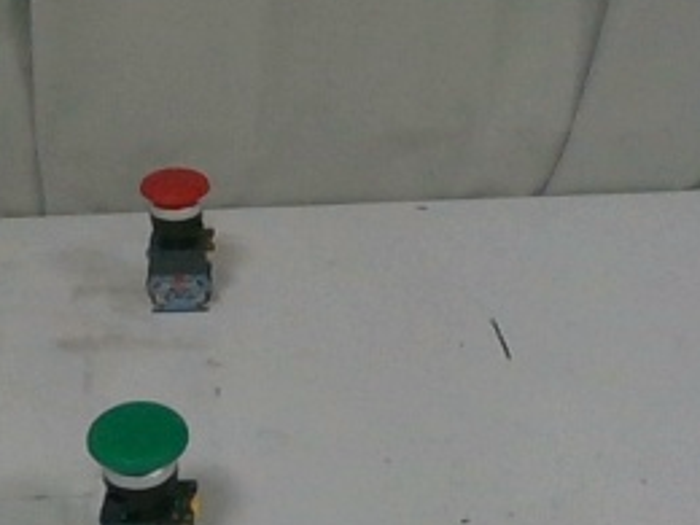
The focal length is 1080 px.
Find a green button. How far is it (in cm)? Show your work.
Location: (138, 437)
Edges: (87, 438), (187, 438)
Span in pixels = 187 − 87 = 100 px
Physical span ≈ 3.7 cm
Distance = focal length × physical span ÷ span in pixels = 1080 × 3.7 ÷ 100 = 40.0 cm
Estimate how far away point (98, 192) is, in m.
0.699
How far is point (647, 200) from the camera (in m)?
0.709
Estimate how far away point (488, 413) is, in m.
0.527
